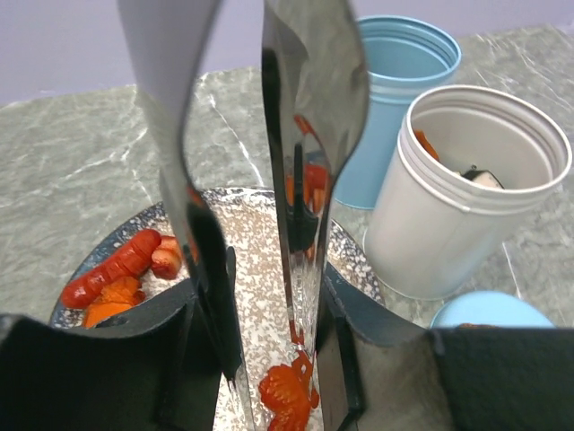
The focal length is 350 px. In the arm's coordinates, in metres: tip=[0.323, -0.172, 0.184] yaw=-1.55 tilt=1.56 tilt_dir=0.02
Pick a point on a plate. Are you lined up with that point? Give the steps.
Plate: pixel (260, 233)
Going straight down, the gripper lands at: (270, 367)
Error right in the picture ≈ -0.015 m
Error up in the picture ≈ 0.126 m
Picture right, in the arm's axes = (cos(yaw), sin(yaw)) = (cos(-1.55), sin(-1.55)) = (0.021, -1.000)
Picture up, in the arm's axes = (-sin(yaw), cos(yaw)) = (1.000, 0.021)
Move = error right × picture right + error up × picture up = -0.015 × (0.021, -1.000) + 0.126 × (1.000, 0.021) = (0.126, 0.018) m
New position = tip + move = (0.323, -0.172) + (0.126, 0.018) = (0.449, -0.154) m
Length of the move = √(0.126² + 0.018²) = 0.127 m
Lined up (within 0.02 m)? 0.127 ≥ 0.02, so no
